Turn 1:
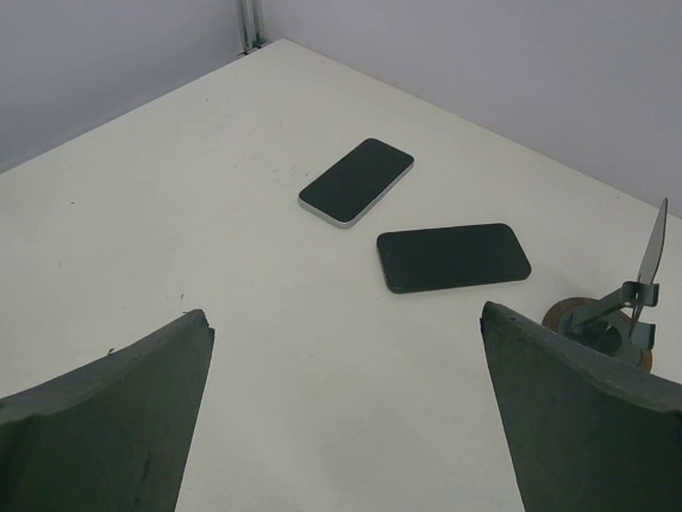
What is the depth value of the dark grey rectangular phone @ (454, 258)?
457 mm.
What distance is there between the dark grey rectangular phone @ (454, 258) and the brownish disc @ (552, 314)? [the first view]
104 mm.
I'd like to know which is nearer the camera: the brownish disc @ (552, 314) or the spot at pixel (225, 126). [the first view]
The brownish disc @ (552, 314).
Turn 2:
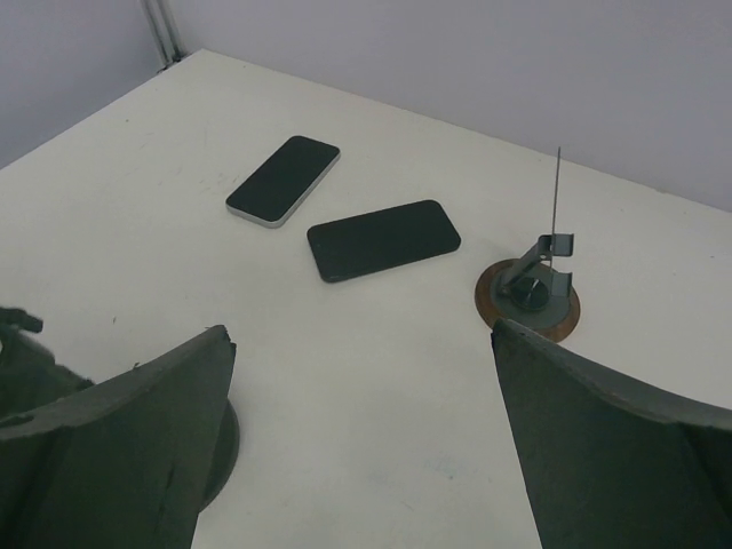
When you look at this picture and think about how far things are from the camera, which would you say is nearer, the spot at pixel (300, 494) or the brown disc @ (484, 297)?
The spot at pixel (300, 494).
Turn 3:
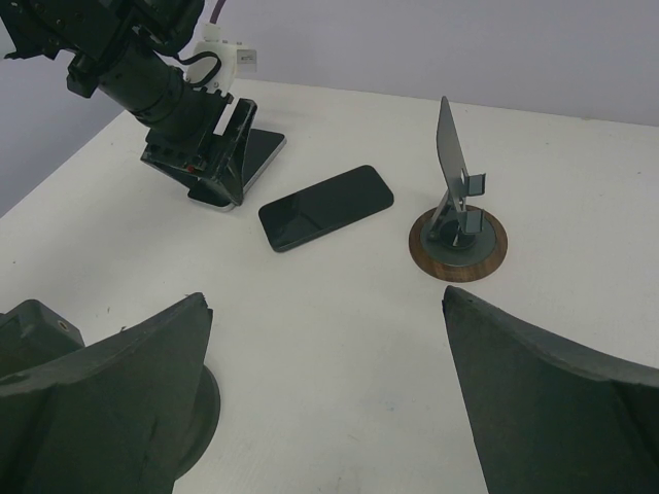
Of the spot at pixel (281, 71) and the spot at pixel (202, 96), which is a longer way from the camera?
The spot at pixel (281, 71).
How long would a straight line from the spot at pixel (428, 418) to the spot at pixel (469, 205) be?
219 mm.
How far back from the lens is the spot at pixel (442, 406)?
312 mm.
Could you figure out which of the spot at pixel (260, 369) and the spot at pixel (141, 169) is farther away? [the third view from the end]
The spot at pixel (141, 169).
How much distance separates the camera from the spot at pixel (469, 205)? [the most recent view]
418 mm.
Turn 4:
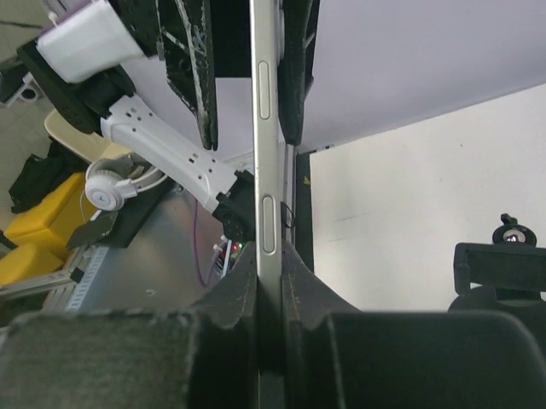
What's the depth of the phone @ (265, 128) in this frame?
103 mm.
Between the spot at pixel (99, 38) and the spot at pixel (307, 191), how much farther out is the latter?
337 mm.
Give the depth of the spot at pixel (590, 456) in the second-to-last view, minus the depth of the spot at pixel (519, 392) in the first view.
-50 mm.
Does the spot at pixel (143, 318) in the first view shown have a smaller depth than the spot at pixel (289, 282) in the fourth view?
Nope.
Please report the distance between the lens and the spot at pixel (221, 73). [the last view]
180 mm.
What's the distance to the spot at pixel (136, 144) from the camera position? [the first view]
574 mm.
